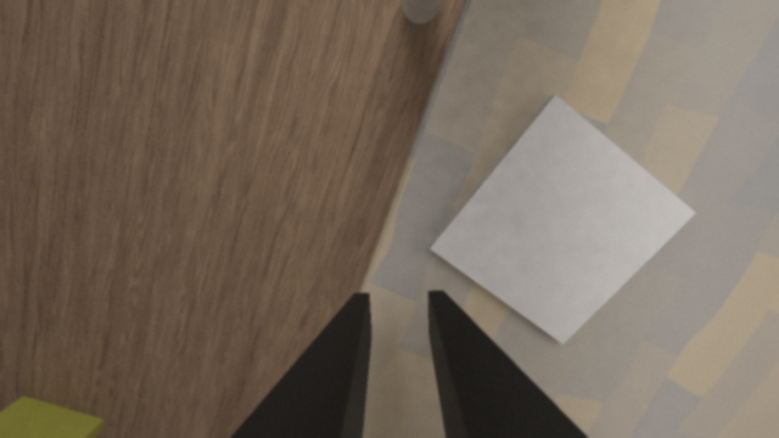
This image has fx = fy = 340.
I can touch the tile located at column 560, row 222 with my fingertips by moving 0.085 metres right, 0.018 metres up and 0.064 metres forward.
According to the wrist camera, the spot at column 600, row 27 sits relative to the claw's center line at 0.111 metres up.
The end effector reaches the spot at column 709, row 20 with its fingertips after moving 0.144 metres right, 0.114 metres up and 0.067 metres forward.
